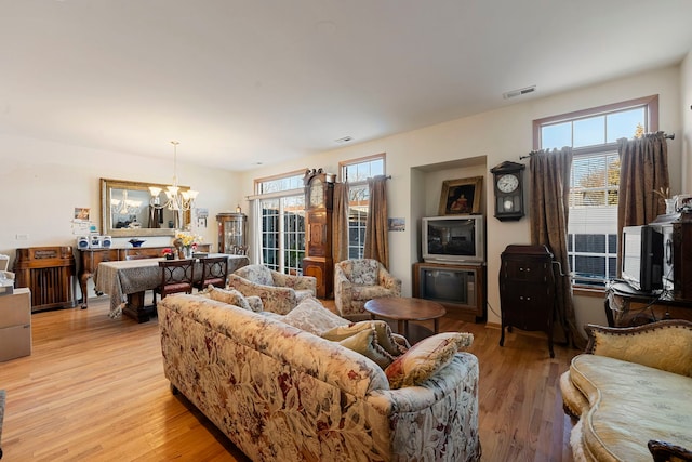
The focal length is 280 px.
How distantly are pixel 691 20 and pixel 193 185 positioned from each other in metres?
7.48

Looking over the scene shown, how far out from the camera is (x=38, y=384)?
7.77ft

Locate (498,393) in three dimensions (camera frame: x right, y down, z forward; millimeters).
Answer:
(1201, 1273, 2232)

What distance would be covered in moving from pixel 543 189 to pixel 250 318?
3.41 metres

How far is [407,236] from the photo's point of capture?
448 centimetres

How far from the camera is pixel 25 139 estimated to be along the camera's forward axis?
452 centimetres

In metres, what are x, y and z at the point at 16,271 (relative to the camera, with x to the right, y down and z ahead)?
(-4.89, 0.59, 4.23)

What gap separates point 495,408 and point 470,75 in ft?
9.60

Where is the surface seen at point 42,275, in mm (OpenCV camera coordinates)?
(-4737, 692, 4441)

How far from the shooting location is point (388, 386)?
3.45 feet

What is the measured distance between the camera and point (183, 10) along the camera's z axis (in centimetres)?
197

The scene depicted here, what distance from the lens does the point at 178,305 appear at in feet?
6.53

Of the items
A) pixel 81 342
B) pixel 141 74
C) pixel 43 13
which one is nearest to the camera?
pixel 43 13

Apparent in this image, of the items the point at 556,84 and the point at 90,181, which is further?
the point at 90,181

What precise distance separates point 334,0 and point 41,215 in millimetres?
5823

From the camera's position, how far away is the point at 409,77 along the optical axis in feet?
9.30

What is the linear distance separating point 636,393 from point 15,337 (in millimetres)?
4922

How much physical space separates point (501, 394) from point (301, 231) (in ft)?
15.4

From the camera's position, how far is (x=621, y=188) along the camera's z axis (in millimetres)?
2859

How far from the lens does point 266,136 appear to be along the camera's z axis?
4.60 meters

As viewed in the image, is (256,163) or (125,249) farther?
(256,163)

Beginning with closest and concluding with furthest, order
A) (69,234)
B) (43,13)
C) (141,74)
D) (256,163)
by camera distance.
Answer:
1. (43,13)
2. (141,74)
3. (69,234)
4. (256,163)

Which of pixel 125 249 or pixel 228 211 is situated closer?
pixel 125 249
